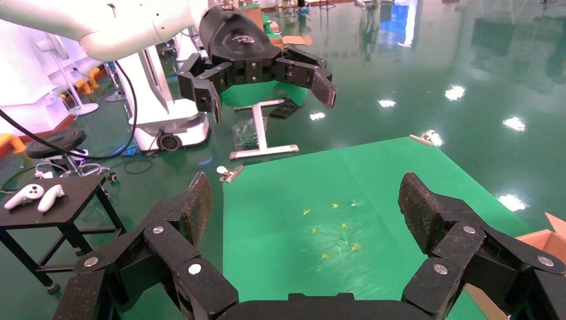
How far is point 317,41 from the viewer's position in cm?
389.2

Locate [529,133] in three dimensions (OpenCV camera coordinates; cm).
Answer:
(167.9, -20.3, 197.7)

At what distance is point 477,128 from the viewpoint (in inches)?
80.96

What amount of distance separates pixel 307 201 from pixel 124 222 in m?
1.40

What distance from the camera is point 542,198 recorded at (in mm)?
1500

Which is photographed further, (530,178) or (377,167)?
(530,178)

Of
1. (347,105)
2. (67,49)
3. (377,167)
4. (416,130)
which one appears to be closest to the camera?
(377,167)

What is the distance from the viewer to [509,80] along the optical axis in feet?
8.72

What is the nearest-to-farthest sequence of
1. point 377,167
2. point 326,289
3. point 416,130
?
point 326,289, point 377,167, point 416,130

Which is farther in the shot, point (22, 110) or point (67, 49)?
point (67, 49)

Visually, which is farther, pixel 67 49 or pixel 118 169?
pixel 67 49

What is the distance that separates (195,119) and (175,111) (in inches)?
6.41

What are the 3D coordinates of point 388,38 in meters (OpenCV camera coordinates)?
(1.371, -1.661, 3.846)

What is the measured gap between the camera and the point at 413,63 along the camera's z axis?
3121mm

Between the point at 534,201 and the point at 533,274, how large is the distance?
186.3cm

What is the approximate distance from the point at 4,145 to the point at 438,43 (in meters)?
4.66

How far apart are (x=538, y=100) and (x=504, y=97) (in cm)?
24.0

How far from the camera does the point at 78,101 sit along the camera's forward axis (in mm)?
3103

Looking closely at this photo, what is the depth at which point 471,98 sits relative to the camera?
7.937 feet

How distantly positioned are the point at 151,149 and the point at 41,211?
4.113ft

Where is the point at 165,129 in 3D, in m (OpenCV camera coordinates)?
(-0.907, -0.255, 2.202)

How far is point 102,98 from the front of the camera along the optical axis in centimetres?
324.8

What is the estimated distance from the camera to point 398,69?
3.00m
